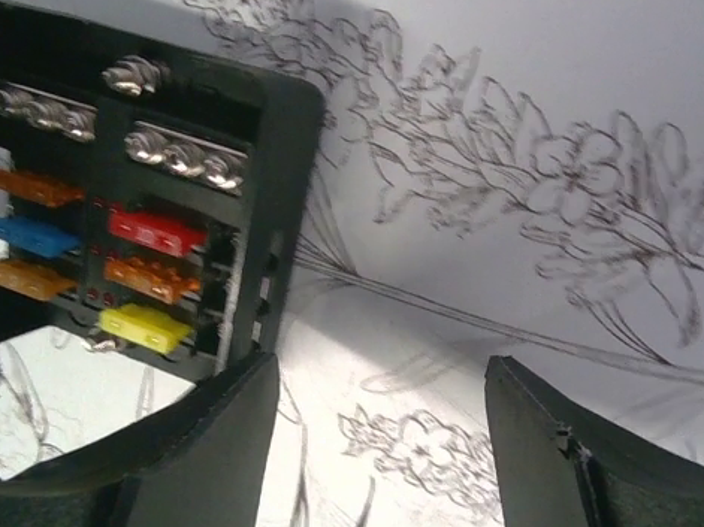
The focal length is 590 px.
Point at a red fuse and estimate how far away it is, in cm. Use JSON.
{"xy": [157, 233], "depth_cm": 13.6}
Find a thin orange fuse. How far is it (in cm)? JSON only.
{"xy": [154, 279], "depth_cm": 14.0}
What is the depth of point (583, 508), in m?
0.076
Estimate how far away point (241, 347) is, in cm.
14.5
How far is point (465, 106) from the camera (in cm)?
13.9
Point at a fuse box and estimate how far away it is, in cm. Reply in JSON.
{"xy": [132, 167], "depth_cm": 13.8}
